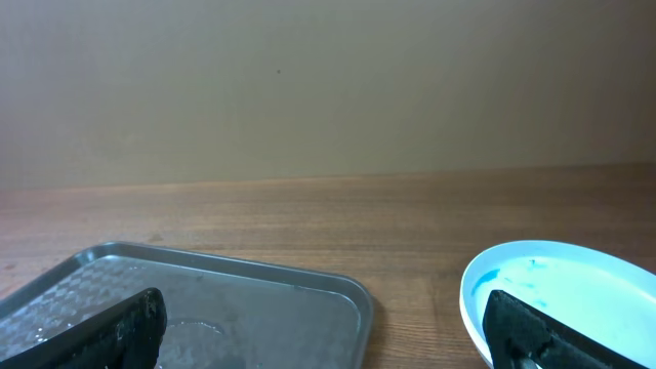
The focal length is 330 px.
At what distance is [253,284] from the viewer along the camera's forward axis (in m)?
0.376

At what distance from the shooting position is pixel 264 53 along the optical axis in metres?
0.543

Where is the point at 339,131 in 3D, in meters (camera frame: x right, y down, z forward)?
(0.026, -0.091, 0.591)

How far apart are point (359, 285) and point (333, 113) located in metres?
0.325

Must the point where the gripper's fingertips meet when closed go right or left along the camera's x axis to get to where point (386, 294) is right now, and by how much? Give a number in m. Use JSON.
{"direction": "right", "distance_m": 0.065}

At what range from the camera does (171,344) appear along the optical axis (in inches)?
12.24

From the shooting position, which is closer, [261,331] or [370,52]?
[261,331]

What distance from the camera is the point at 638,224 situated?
16.41 inches

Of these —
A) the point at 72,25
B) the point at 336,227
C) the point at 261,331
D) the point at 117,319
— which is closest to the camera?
the point at 117,319

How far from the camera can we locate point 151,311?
0.087 m

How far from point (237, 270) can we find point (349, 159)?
30.2 centimetres

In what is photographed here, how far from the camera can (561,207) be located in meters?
0.468

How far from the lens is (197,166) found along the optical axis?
25.61 inches

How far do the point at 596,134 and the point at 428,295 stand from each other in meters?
0.452

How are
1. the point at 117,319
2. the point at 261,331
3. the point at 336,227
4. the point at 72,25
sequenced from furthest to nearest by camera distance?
the point at 72,25, the point at 336,227, the point at 261,331, the point at 117,319

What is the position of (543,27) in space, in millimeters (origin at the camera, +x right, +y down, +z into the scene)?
(326, -232, 490)

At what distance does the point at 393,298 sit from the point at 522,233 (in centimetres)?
20.6

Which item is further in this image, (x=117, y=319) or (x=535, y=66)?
(x=535, y=66)

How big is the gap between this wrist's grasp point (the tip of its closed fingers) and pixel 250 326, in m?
0.261

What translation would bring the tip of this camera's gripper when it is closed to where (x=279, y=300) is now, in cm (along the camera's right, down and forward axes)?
(-4.8, 8.9, 25.6)

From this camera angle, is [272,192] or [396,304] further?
[272,192]

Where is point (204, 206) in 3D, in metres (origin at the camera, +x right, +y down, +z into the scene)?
(-0.206, 0.040, 0.569)

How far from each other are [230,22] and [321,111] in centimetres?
20.2

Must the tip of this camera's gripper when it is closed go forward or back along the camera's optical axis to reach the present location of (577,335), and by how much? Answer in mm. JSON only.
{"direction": "back", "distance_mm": 28}

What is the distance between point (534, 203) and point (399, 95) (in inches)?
10.34

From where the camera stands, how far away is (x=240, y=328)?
321 mm

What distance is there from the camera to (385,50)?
0.524m
